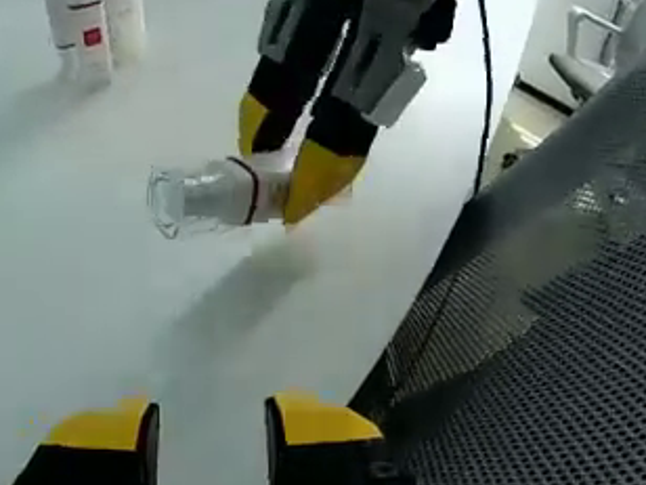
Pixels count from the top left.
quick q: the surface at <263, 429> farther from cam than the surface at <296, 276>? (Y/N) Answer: N
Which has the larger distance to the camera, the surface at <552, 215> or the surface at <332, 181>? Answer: the surface at <552, 215>
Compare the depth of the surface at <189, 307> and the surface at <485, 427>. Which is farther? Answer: the surface at <189, 307>
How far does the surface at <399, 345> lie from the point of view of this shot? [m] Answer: roughly 0.239 meters
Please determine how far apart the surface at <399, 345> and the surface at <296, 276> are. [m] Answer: roughly 0.069 meters
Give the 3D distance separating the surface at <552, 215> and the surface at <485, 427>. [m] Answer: roughly 0.128 meters
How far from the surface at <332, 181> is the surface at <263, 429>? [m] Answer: roughly 0.114 meters
